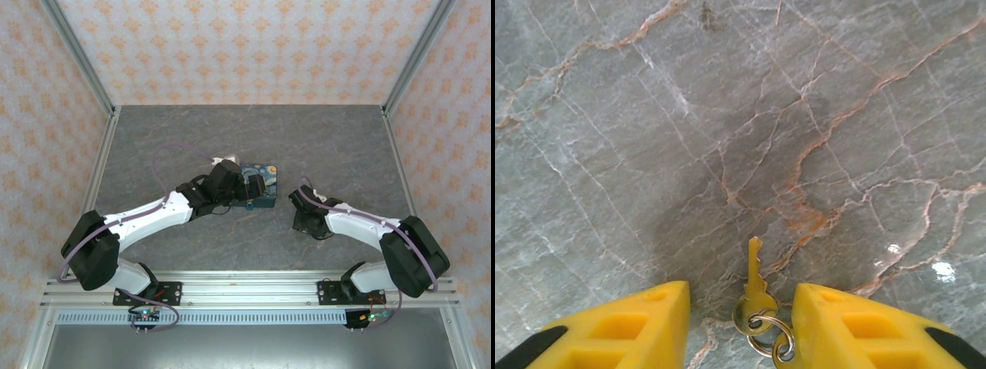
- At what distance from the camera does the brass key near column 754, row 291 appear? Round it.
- 9 cm.
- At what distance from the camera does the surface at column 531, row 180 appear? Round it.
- 9 cm.
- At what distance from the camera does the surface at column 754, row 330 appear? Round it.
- 9 cm.
